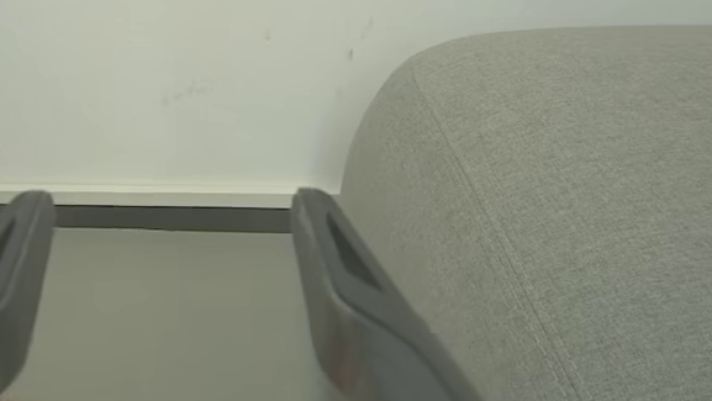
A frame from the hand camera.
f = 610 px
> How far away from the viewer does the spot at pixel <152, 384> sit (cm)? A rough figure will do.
60 cm
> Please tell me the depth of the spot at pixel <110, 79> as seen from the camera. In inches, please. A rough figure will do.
26 in
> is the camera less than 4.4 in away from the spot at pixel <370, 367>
yes
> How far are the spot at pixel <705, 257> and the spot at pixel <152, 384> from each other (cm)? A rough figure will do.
49 cm
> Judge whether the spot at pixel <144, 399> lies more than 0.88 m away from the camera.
no
